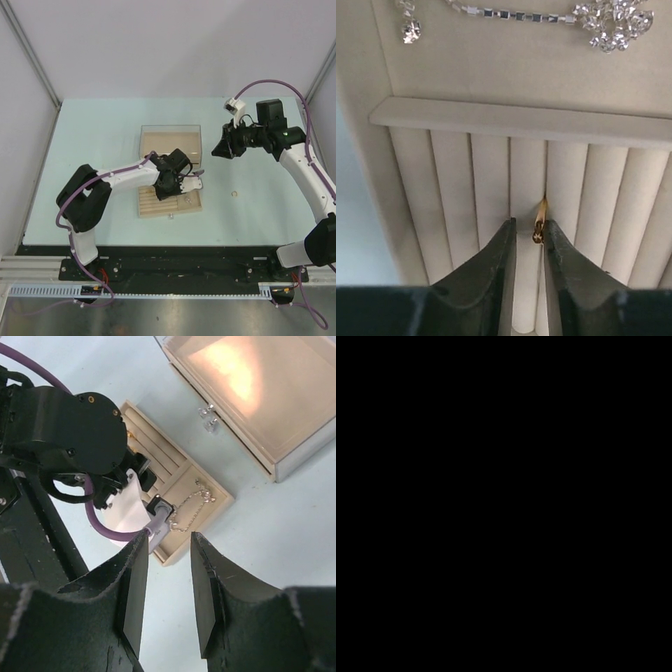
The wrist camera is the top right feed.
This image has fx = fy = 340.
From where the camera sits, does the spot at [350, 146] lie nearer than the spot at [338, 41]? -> no
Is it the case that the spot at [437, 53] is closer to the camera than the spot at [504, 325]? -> no
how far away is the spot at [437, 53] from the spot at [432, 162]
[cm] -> roughly 4.3 cm
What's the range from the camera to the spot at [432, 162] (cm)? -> roughly 14.2 cm
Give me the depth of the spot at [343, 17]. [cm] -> roughly 10.8 cm
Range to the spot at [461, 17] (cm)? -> roughly 11.5 cm
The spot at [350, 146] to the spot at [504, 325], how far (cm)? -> roughly 11.7 cm
